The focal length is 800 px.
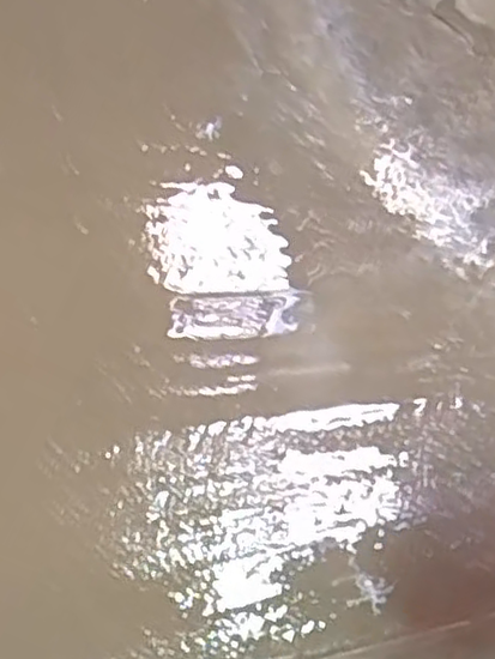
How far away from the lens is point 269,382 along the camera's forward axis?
0.59 m

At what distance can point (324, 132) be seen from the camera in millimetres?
653

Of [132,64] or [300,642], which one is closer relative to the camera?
[300,642]

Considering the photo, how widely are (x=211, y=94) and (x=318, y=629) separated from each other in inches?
16.82

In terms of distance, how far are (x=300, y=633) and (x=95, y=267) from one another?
30.4 centimetres

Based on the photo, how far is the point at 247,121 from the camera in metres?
0.66

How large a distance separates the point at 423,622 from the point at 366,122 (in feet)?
1.26

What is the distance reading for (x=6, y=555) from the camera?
577 millimetres

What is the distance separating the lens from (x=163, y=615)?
551 mm

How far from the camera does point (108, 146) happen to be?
0.67 m

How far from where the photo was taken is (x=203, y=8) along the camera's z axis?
708 mm

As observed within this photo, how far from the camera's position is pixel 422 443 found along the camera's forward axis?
57.0 centimetres

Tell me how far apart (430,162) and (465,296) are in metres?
0.12

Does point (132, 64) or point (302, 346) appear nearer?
point (302, 346)

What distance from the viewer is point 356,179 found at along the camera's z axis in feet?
2.08

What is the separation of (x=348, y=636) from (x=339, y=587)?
0.03 meters

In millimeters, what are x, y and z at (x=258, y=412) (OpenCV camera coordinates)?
(9, 59, 584)

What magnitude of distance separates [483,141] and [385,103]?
0.09 meters

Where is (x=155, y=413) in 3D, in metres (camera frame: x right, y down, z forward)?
(-0.066, 0.060, 0.588)

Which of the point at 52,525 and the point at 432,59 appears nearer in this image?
the point at 52,525

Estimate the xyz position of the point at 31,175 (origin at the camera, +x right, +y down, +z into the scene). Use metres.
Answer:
(-0.177, -0.128, 0.659)
